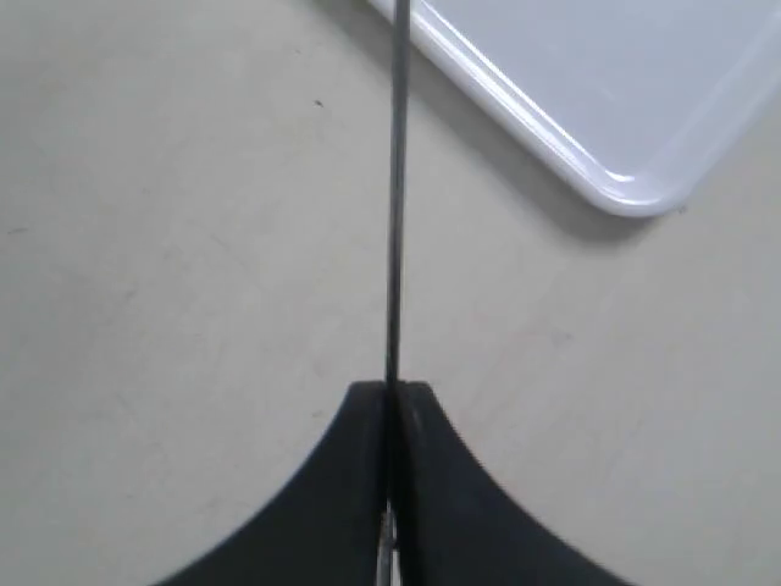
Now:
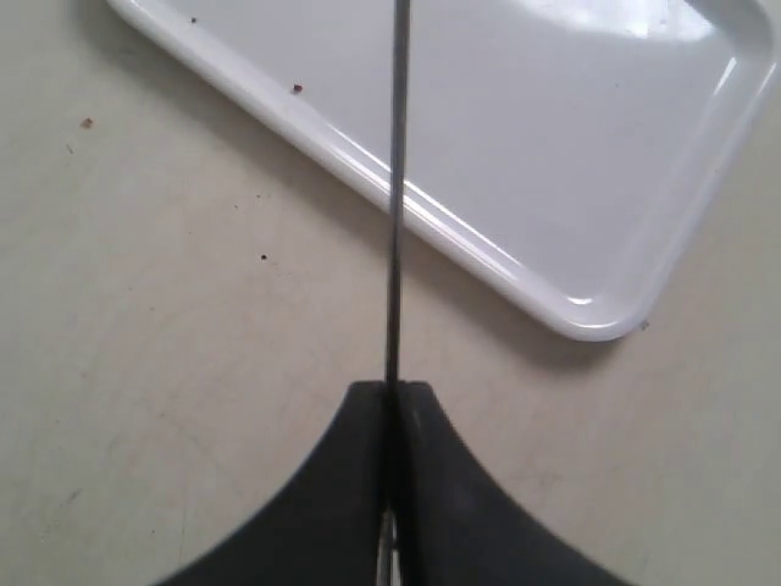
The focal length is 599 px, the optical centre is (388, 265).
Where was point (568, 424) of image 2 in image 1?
[589, 292]
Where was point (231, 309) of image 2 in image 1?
[280, 146]
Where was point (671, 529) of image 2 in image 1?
[674, 400]
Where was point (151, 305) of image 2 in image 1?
[207, 134]
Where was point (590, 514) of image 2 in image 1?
[597, 376]
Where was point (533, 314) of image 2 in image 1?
[571, 184]
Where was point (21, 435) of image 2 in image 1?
[87, 236]
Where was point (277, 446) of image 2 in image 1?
[313, 277]
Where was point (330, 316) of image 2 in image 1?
[372, 165]
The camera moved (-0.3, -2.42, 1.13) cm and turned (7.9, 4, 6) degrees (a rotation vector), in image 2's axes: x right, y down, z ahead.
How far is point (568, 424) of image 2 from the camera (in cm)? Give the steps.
In image 1: (589, 292)
Lens distortion: small
With the camera's turn undone = (589, 292) rotated by (-7.9, -4, -6) degrees = (552, 355)
Shift in y = 355 - 424 = -69 px
Pixels from centre = 355 - 265 = 90 px
Depth = (focal length * move down - pixels from centre * move ahead) / shift = (599 * (-2.42) - 90 * 1.13) / (-69) = (-1449.58 - 101.7) / (-69) = -1551.28 / (-69) = 22.5 cm
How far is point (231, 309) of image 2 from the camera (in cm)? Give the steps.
In image 1: (280, 146)
Lens distortion: small
With the camera's turn undone = (280, 146) rotated by (-7.9, -4, -6) degrees = (231, 243)
Shift in y = 243 - 309 = -66 px
Pixels from centre = 243 - 265 = -22 px
Depth = (focal length * move down - pixels from centre * move ahead) / shift = (599 * (-2.42) - (-22) * 1.13) / (-66) = (-1449.58 - (-24.86)) / (-66) = -1424.72 / (-66) = 21.6 cm
